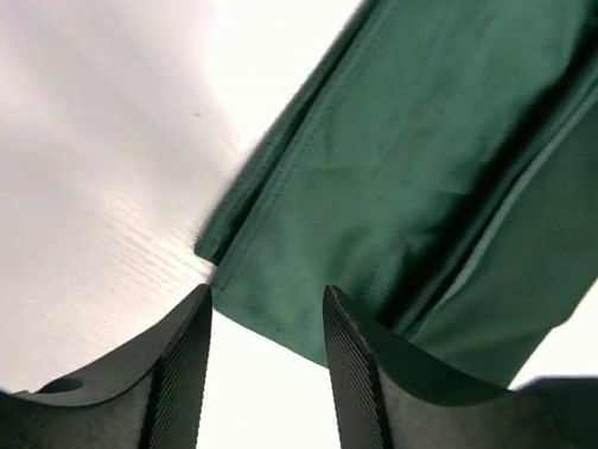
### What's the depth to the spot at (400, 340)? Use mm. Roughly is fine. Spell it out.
One hundred one millimetres.

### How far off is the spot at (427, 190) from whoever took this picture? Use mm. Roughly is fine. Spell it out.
Two hundred six millimetres.

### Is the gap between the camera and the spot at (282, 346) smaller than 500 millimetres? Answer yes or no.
Yes.

